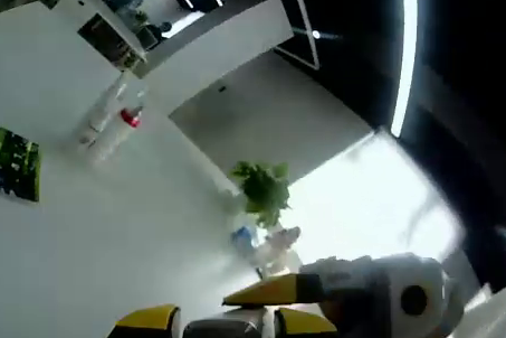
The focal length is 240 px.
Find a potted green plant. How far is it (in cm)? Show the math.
Location: (264, 184)
Opposite edges: (260, 163), (260, 225)
Span in pixels = 225 − 163 = 62 px
Real span ≈ 33.4 cm
Depth = focal length × real span / span in pixels = 240 × 33.4 / 62 = 129.3 cm
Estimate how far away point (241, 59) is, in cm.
261.8
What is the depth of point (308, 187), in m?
2.58
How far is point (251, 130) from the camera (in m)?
3.06
